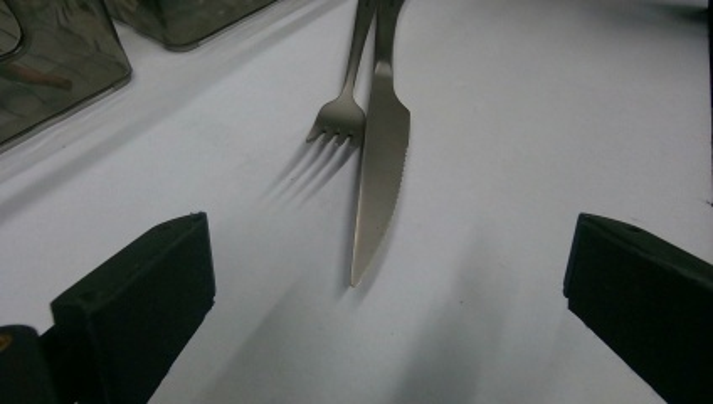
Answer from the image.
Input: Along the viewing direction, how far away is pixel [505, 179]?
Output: 16.7 cm
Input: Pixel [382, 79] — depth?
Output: 19.5 cm
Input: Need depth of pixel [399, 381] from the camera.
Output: 11.2 cm
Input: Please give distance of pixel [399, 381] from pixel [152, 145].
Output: 13.5 cm
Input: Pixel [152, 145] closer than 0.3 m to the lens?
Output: yes
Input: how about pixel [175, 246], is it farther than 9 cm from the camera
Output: no
